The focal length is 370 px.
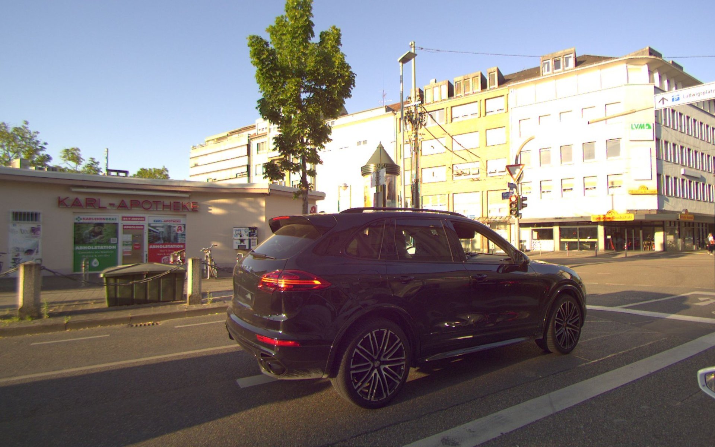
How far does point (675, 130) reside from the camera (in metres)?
35.3

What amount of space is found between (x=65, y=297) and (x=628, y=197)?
3853 cm

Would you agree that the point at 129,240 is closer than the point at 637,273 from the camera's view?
No

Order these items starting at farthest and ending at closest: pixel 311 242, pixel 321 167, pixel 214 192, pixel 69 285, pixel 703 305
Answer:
pixel 321 167, pixel 214 192, pixel 69 285, pixel 703 305, pixel 311 242

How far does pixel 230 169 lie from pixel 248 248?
208 feet

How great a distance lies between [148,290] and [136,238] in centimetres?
949

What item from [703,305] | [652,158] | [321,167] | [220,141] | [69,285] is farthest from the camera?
[220,141]

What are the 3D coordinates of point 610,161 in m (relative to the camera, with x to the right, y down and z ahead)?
(22.31, -5.56, 32.63)

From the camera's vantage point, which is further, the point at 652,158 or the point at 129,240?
the point at 652,158

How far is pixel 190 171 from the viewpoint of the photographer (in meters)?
69.4

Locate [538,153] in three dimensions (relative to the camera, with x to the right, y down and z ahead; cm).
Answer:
(1927, -755, 3958)

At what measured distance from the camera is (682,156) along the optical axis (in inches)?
1420

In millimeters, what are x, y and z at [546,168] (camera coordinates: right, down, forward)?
(18072, -5388, 35492)

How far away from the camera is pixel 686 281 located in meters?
11.0

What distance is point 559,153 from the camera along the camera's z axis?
35153mm

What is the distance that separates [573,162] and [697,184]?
51.2 feet

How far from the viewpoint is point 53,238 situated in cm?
1477

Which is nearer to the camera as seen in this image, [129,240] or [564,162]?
[129,240]

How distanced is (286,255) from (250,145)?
6038cm

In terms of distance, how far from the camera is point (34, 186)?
14.4m

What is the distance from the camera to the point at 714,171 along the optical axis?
34807mm

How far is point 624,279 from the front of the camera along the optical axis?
11.6 m

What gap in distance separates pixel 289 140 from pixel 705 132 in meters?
49.3
